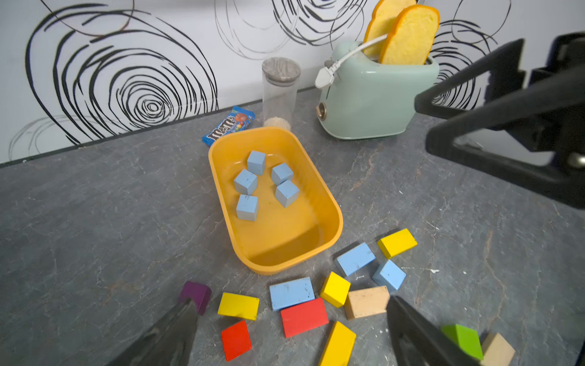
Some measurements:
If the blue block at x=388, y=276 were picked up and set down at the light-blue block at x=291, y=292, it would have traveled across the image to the left.
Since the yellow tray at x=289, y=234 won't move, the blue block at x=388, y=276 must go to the left in the image to meet it.
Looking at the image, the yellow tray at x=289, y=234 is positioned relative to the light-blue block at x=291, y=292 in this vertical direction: up.
